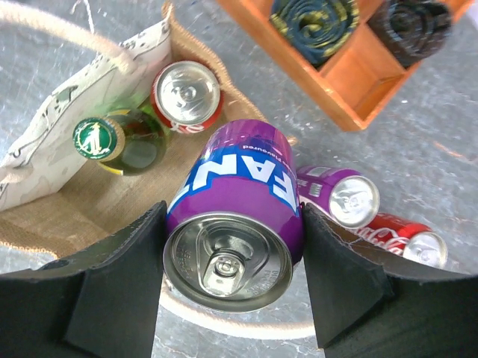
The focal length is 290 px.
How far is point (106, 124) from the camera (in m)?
0.171
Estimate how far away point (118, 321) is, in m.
0.081
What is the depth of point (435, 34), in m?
0.349
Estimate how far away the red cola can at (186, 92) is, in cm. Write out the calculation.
Physical size ≈ 6.1 cm
Edge pixels: (186, 60), (186, 133)
Size in pixels = 133 - 60 = 73 px
Depth = focal length · physical size / size in pixels = 290 · 6.1 / 73 = 24.2 cm
